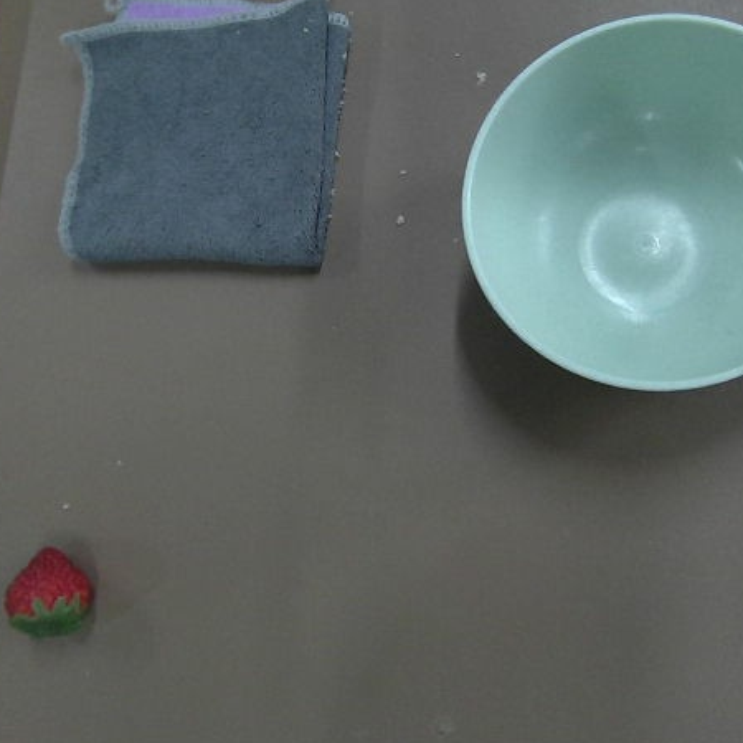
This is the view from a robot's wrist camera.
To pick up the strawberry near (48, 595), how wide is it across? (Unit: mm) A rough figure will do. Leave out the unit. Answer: 32
